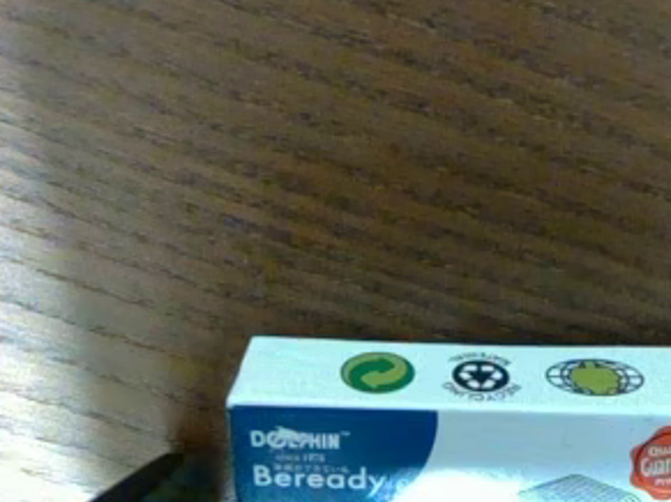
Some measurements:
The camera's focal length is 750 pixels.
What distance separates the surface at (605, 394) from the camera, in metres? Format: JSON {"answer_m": 0.074}
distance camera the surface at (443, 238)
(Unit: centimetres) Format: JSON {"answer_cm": 8.2}
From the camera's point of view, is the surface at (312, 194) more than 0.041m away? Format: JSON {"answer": true}
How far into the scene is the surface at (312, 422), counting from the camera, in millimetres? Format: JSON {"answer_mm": 75}
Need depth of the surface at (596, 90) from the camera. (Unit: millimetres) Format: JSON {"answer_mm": 74}
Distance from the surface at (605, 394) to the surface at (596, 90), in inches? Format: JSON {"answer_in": 1.2}
